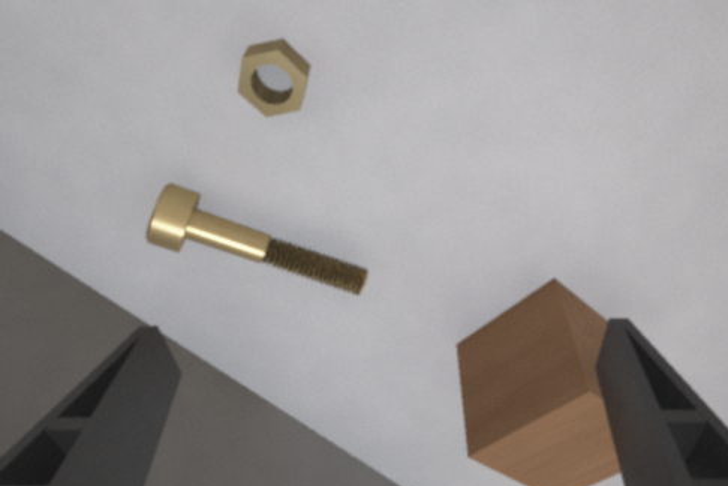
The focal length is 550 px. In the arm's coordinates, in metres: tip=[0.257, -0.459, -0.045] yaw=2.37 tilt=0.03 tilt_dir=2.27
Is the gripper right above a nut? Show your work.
Nut: at (264, 93)
Spot straight below the gripper: (387, 214)
Error right in the picture ≈ -0.023 m
Error up in the picture ≈ 0.035 m
Picture right, in the arm's axes = (cos(yaw), sin(yaw)) = (cos(2.37), sin(2.37)) = (-0.717, 0.697)
Picture up, in the arm's axes = (-sin(yaw), cos(yaw)) = (-0.697, -0.717)
Move = error right * picture right + error up * picture up = -0.023 * (-0.717, 0.697) + 0.035 * (-0.697, -0.717) = (-0.008, -0.041) m
New position = tip + move = (0.257, -0.459) + (-0.008, -0.041) = (0.249, -0.500) m
Length of the move = sqrt((-0.008)^2 + (-0.041)^2) = 0.042 m
Lined up (within 0.02 m)? 0.042 >= 0.02, so no
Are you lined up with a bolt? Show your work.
Bolt: at (243, 240)
Spot straight below the gripper: (387, 214)
Error right in the picture ≈ -0.034 m
Error up in the picture ≈ 0.002 m
Picture right, in the arm's axes = (cos(yaw), sin(yaw)) = (cos(2.37), sin(2.37)) = (-0.717, 0.697)
Picture up, in the arm's axes = (-sin(yaw), cos(yaw)) = (-0.697, -0.717)
Move = error right * picture right + error up * picture up = -0.034 * (-0.717, 0.697) + 0.002 * (-0.697, -0.717) = (0.023, -0.025) m
New position = tip + move = (0.257, -0.459) + (0.023, -0.025) = (0.280, -0.484) m
Length of the move = sqrt(0.023^2 + (-0.025)^2) = 0.034 m
Lined up (within 0.02 m)? 0.034 >= 0.02, so no
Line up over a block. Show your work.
Block: at (538, 393)
Spot straight below the gripper: (387, 214)
Error right in the picture ≈ 0.037 m
Error up in the picture ≈ -0.034 m
Picture right, in the arm's axes = (cos(yaw), sin(yaw)) = (cos(2.37), sin(2.37)) = (-0.717, 0.697)
Picture up, in the arm's axes = (-sin(yaw), cos(yaw)) = (-0.697, -0.717)
Move = error right * picture right + error up * picture up = 0.037 * (-0.717, 0.697) + (-0.034) * (-0.697, -0.717) = (-0.003, 0.050) m
New position = tip + move = (0.257, -0.459) + (-0.003, 0.050) = (0.254, -0.409) m
Length of the move = sqrt((-0.003)^2 + 0.050^2) = 0.050 m
Lined up already (within 0.02 m)? 0.050 >= 0.02, so no
